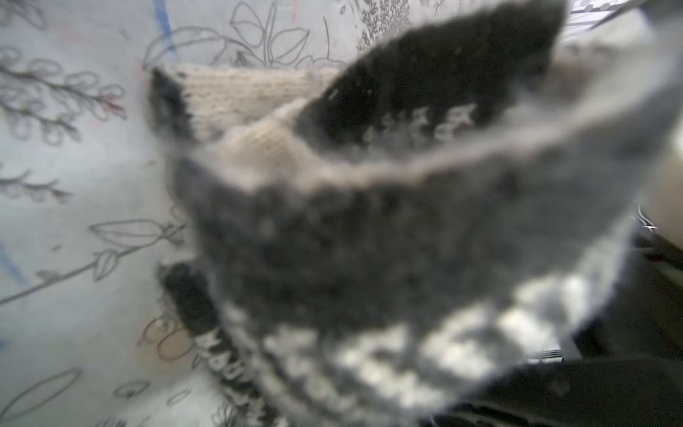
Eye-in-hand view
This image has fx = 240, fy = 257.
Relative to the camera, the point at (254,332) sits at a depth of 6 cm.
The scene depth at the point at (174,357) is 6 cm.
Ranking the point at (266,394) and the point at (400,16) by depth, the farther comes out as the point at (400,16).
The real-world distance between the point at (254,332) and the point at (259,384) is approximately 2 cm.
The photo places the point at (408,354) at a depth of 5 cm.
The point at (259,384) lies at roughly 7 cm from the camera.
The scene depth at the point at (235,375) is 7 cm.
